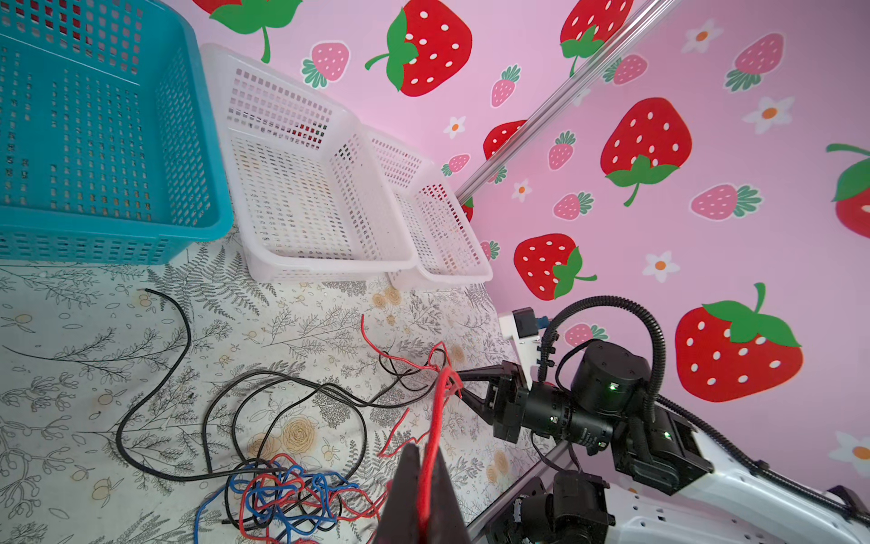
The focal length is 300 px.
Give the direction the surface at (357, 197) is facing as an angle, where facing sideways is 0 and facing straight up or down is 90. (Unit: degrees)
about 12 deg

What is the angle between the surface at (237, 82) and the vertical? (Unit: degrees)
about 13 deg

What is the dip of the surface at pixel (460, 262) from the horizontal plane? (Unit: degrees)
about 78 deg

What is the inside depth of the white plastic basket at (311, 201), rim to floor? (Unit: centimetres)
about 9.9 cm

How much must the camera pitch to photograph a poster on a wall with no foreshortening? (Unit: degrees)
about 31 deg

